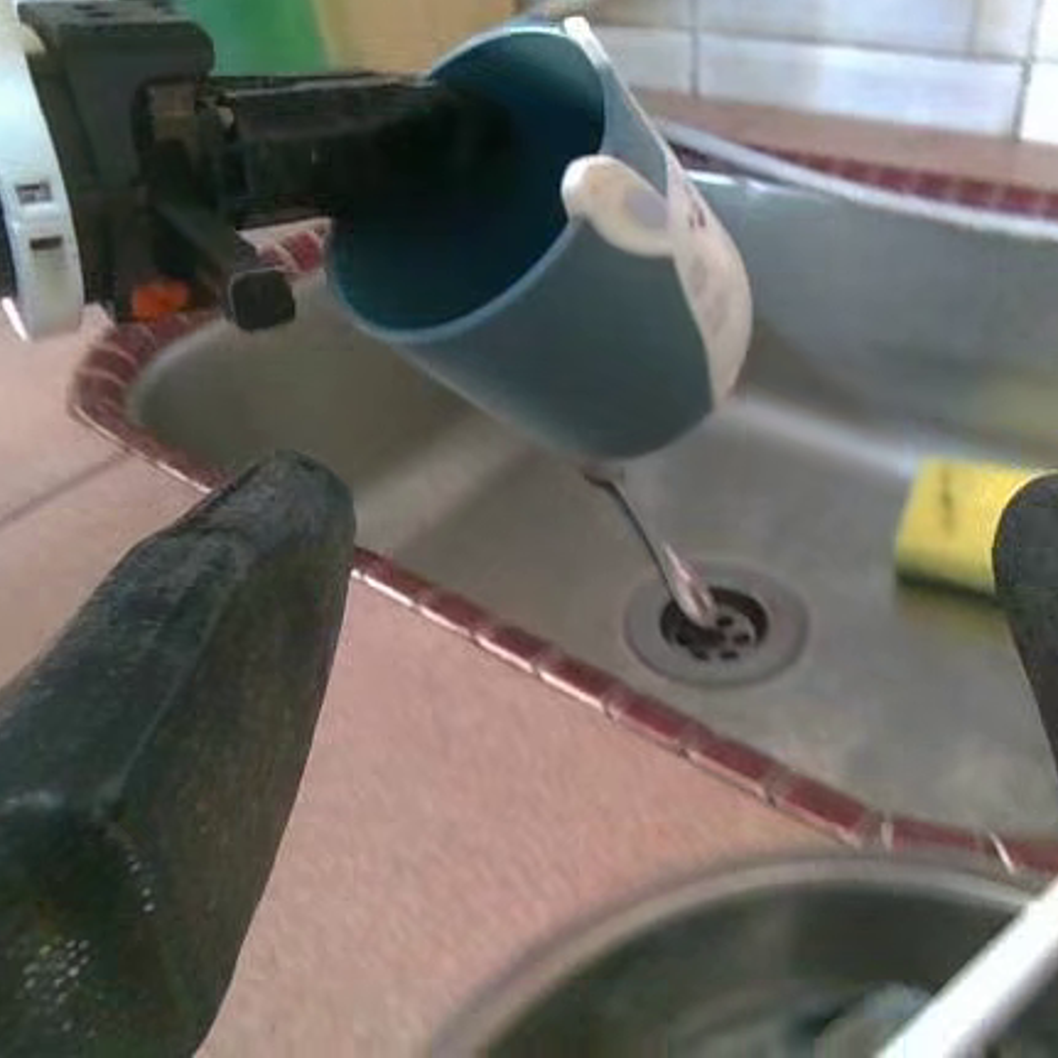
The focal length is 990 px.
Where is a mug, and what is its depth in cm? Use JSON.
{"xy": [570, 283], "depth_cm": 20.2}
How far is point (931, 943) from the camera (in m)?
0.145
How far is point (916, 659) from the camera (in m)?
0.428
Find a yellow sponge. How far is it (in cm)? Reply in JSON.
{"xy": [958, 499], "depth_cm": 46.6}
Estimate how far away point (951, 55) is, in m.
0.492
